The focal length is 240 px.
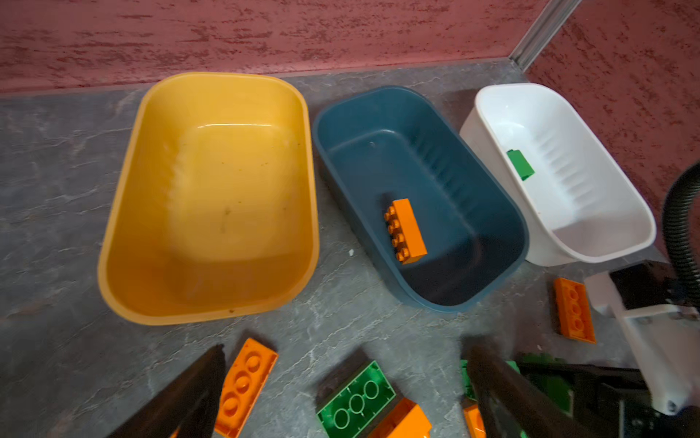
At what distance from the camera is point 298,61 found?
403 mm

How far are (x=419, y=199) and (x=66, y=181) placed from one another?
40.5 centimetres

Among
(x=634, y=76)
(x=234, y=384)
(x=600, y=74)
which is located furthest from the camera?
(x=600, y=74)

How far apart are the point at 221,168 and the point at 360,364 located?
258 mm

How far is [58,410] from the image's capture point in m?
0.195

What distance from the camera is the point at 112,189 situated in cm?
27.2

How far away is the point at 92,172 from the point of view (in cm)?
27.6

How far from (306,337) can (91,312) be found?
0.645ft

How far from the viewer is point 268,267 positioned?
0.261 meters

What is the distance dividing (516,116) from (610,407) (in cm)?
37.7

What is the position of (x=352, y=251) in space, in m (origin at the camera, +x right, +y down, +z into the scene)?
(0.006, 0.037, 0.286)

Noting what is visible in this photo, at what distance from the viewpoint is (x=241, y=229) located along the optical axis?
0.897 feet

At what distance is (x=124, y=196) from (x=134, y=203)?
0.038 feet

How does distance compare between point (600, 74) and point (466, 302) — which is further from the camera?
point (600, 74)

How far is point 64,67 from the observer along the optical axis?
316 millimetres

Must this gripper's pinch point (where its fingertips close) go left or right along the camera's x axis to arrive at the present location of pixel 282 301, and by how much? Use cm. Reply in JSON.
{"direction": "left", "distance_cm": 5.0}

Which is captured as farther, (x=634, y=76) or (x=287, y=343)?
(x=634, y=76)

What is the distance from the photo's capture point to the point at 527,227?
0.257 m

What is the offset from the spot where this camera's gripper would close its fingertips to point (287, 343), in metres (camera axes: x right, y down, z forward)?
(-0.057, 0.064, 0.145)

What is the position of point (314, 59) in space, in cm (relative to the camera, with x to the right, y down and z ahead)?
(-5.6, -24.5, 41.1)

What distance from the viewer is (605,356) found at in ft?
0.936

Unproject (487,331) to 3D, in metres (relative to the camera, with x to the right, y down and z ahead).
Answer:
(0.157, 0.119, 0.275)

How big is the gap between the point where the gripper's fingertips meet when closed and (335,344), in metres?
0.166

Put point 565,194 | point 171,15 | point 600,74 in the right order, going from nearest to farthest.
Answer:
point 171,15
point 565,194
point 600,74

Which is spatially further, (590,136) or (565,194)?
(565,194)

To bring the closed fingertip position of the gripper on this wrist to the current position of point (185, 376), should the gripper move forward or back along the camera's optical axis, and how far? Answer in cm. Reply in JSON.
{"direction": "back", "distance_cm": 1.8}

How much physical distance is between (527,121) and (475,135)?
14.4 centimetres
